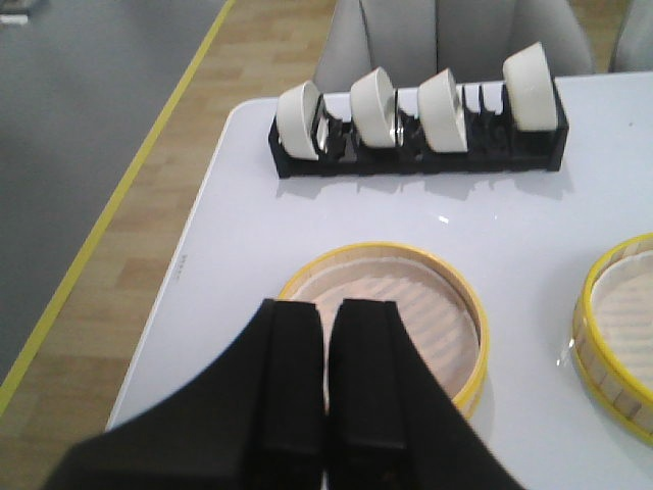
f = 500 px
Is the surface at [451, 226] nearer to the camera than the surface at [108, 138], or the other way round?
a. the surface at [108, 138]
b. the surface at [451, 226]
b

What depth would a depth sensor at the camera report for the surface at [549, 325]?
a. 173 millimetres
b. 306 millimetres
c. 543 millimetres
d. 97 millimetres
c

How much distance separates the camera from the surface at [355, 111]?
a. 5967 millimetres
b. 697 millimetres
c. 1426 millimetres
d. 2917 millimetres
b

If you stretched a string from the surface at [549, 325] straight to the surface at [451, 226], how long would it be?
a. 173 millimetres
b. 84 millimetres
a

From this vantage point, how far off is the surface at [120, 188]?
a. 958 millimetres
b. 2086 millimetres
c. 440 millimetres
b

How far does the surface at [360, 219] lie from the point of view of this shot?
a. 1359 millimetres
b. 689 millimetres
b

